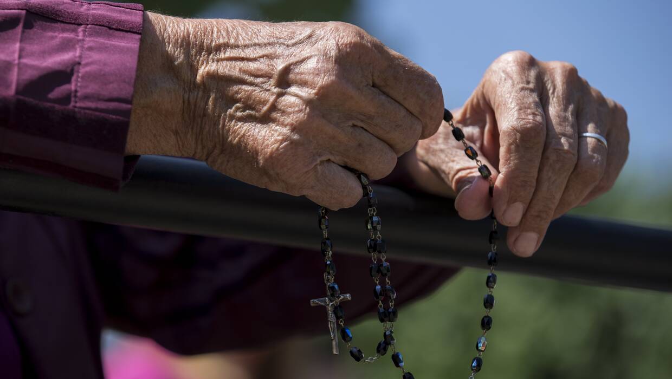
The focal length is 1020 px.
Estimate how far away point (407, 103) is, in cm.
44.9
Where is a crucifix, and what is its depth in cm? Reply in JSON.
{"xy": [331, 315], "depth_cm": 46.8}
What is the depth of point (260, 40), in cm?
44.5
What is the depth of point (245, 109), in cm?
44.0
